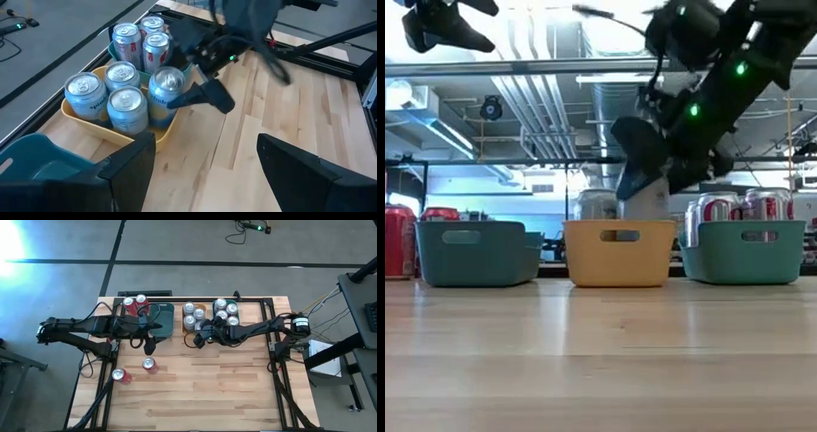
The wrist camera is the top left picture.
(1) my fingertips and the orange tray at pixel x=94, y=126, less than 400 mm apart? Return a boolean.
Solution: true
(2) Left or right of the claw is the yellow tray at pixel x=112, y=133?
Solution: left
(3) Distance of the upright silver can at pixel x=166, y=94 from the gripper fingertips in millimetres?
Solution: 228 mm
